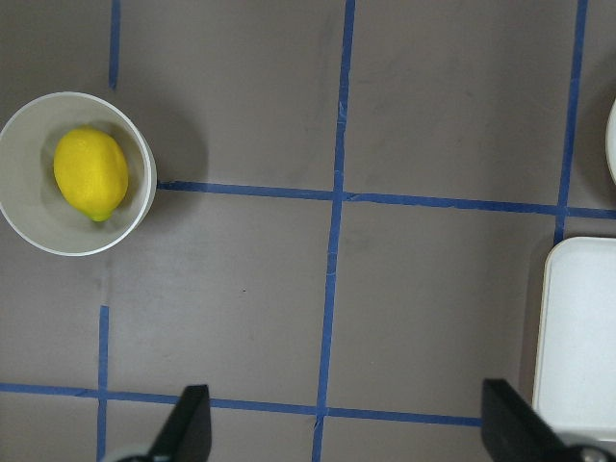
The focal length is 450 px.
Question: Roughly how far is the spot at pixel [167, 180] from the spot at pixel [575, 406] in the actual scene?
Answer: 510mm

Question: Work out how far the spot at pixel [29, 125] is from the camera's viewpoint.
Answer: 424mm

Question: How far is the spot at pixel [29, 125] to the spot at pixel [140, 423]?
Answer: 339mm

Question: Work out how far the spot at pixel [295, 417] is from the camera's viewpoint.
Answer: 502mm

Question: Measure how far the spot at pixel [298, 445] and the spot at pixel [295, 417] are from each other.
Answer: 33mm

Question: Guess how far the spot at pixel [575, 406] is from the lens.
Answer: 491mm

